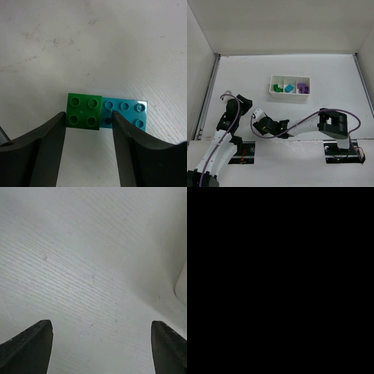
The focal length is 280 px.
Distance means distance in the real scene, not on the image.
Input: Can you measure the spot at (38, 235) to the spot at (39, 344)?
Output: 12.9 cm
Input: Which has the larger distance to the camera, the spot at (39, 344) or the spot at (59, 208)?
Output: the spot at (59, 208)
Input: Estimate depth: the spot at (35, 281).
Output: 23.1 cm
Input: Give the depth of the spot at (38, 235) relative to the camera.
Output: 23.3 cm
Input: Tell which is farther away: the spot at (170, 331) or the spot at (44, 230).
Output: the spot at (44, 230)
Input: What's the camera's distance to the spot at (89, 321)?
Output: 25.7 cm
